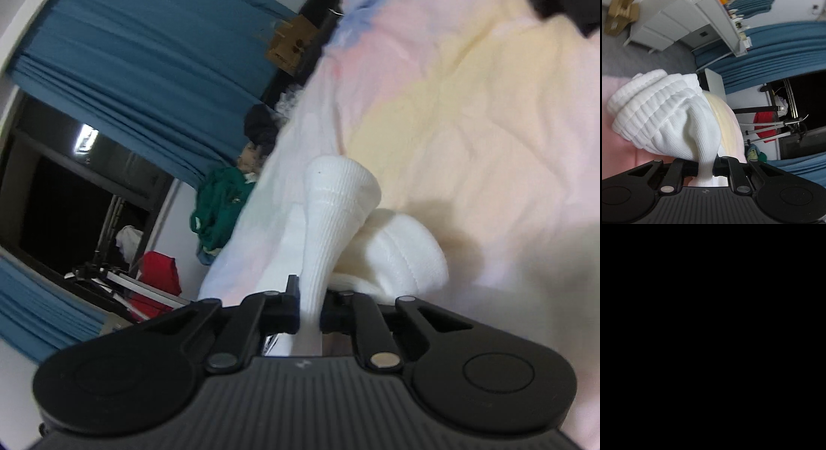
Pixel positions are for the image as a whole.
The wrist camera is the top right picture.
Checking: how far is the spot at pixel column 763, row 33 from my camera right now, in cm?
about 157.5 centimeters
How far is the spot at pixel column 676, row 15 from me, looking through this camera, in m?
about 0.710 meters
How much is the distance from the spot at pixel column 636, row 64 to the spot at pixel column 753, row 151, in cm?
about 156.0 centimeters
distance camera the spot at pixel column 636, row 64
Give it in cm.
about 93.3 centimeters
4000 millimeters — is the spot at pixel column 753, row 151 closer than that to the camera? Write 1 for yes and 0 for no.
1
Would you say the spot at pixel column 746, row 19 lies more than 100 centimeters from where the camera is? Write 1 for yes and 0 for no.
1
